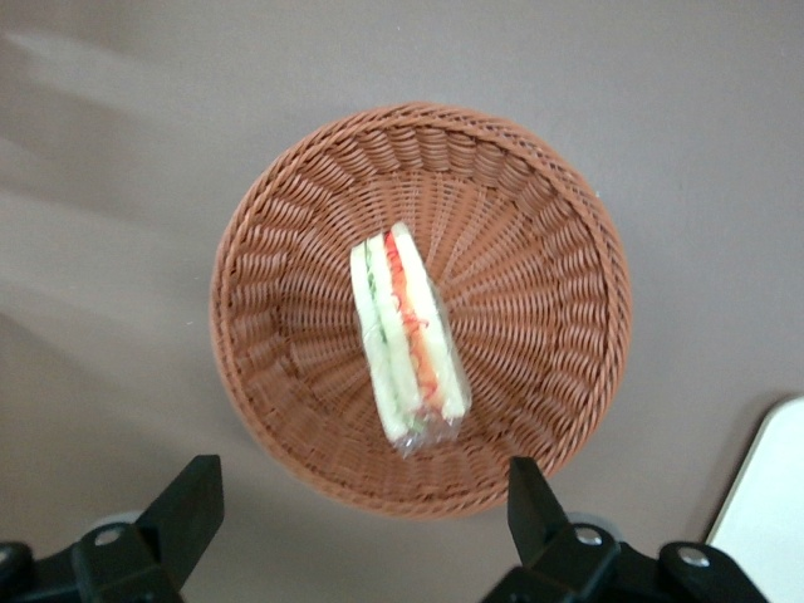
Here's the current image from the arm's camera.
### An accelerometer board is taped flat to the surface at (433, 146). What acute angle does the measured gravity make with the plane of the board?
30°

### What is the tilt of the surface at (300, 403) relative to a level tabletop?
55°

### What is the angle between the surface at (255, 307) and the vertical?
29°

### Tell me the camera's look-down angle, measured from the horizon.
81°

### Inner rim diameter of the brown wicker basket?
27 cm

